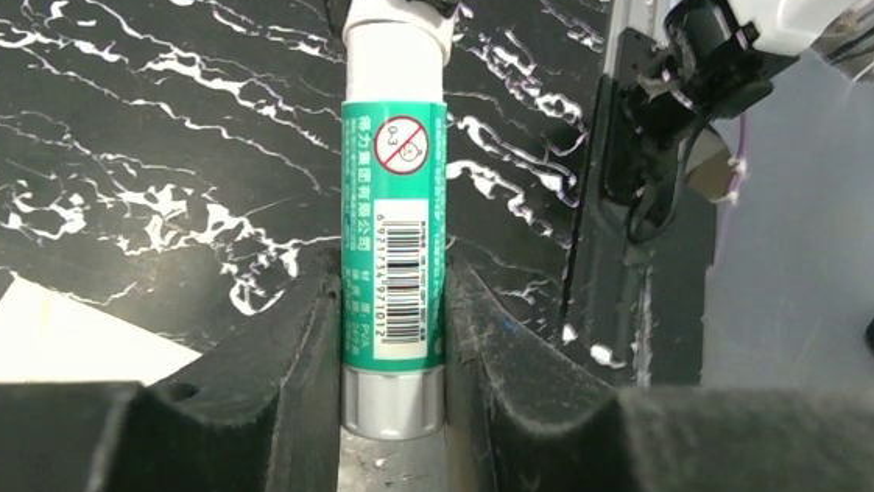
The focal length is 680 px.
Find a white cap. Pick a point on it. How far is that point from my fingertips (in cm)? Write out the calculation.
Where the fingertips would meet: at (393, 262), depth ~ 14.9 cm
White cap: at (390, 400), depth ~ 11.7 cm
Ahead = object depth - fingertip depth = 11.7 - 14.9 = -3.2 cm
Right of the fingertips ~ 0.0 cm
Down from the fingertips ~ 2.0 cm
Distance = sqrt(ahead**2 + right**2 + down**2) = sqrt((-3.2)**2 + 0.0**2 + 2.0**2) = 3.8 cm
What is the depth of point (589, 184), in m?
0.544
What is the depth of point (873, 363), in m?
0.574
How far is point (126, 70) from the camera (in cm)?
44.2
